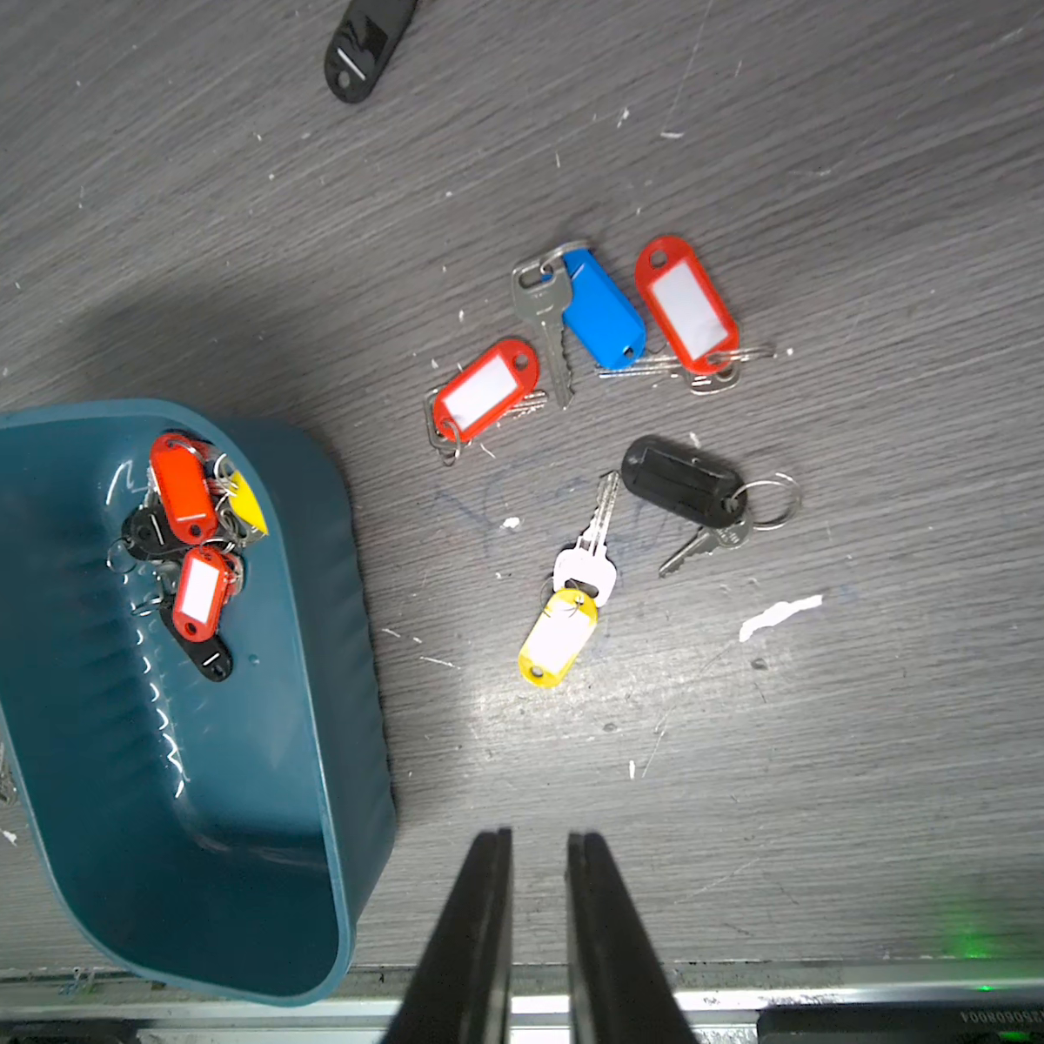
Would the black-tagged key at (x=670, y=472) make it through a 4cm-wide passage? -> yes
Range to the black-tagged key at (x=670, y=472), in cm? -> 22cm
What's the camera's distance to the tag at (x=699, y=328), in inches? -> 8in
